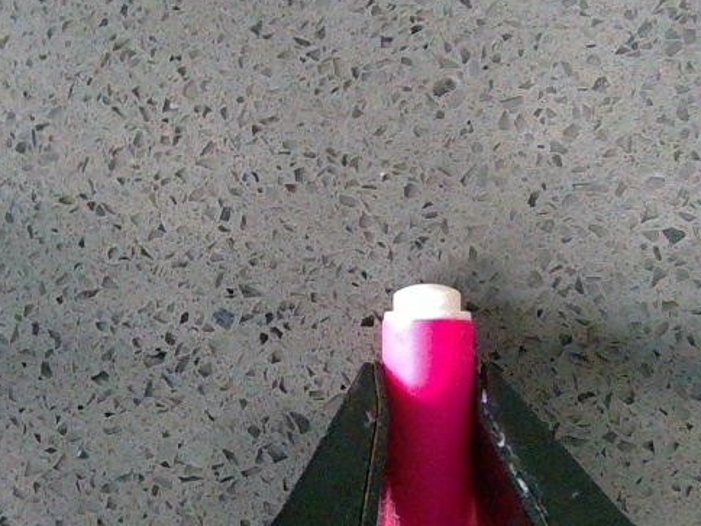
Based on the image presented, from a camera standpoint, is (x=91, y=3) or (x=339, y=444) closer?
(x=339, y=444)

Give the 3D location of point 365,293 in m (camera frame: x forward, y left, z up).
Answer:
(0.108, -0.003, -0.006)

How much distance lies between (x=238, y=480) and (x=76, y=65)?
0.09 meters

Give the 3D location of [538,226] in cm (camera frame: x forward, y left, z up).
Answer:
(10.7, -3.5, 0.7)

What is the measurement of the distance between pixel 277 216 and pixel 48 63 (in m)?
0.06

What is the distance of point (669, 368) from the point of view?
0.334 ft

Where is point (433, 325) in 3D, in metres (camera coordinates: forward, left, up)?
(0.091, -0.013, -0.010)

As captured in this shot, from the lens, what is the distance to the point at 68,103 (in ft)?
0.39

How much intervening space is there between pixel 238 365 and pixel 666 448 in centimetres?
7.8

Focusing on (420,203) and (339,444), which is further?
(420,203)

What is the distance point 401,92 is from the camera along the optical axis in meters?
0.11

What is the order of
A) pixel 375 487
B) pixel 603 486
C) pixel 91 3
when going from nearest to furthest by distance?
pixel 375 487
pixel 603 486
pixel 91 3

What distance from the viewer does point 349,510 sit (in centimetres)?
6.6

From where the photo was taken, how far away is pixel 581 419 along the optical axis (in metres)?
0.10

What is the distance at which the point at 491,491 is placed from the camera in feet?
0.25

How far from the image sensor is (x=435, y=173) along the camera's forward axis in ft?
0.36

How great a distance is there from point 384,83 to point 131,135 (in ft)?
0.17

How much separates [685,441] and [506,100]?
70mm

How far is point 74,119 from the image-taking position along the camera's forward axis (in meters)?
0.12

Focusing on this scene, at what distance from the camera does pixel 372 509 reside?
0.07m

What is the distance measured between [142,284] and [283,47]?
0.06 meters

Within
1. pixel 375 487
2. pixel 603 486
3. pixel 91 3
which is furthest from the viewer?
pixel 91 3

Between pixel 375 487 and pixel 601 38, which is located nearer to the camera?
pixel 375 487
